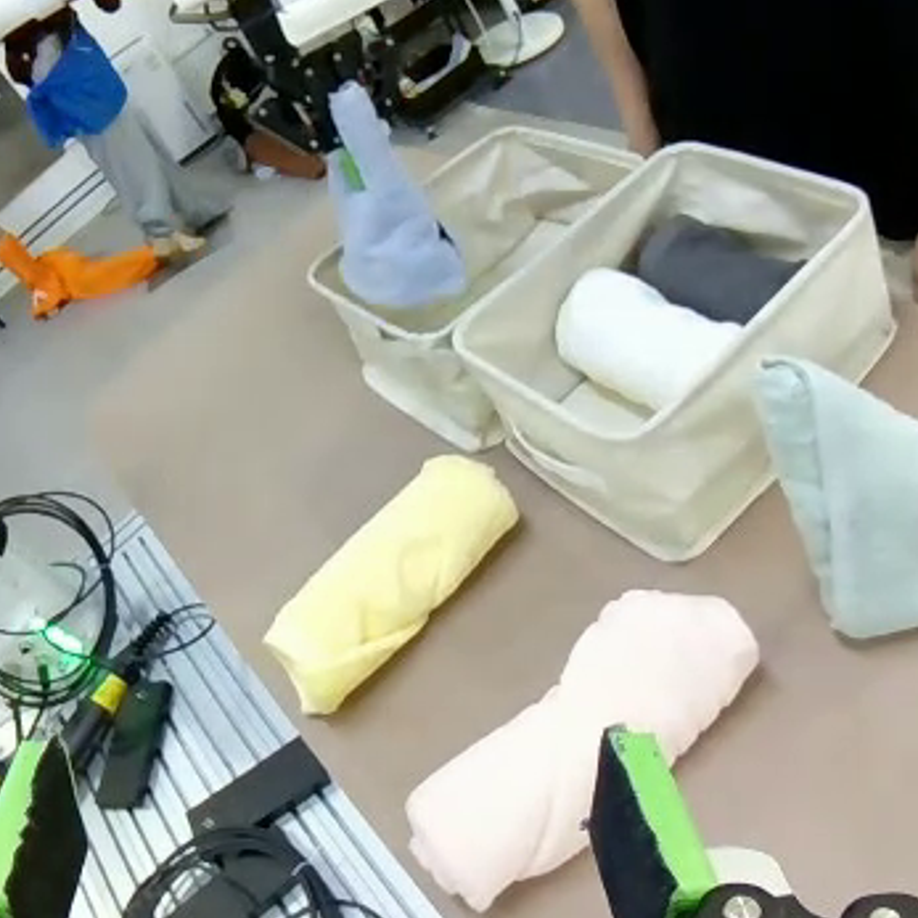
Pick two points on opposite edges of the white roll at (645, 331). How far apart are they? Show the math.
Physical size ≈ 8.5 cm
Edges: (617, 393), (662, 297)
Size in the image = √((662 - 617)² + (393 - 297)²) = 106 px
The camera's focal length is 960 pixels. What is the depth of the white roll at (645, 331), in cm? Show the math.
Distance = focal length · physical size / size in the image = 960 · 8.5 / 106 = 77.0 cm
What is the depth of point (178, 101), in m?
4.24
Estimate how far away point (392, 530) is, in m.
0.73
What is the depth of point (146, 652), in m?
1.10
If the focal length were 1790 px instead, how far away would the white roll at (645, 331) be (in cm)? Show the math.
Distance = focal length · physical size / size in the image = 1790 · 8.5 / 106 = 143.5 cm
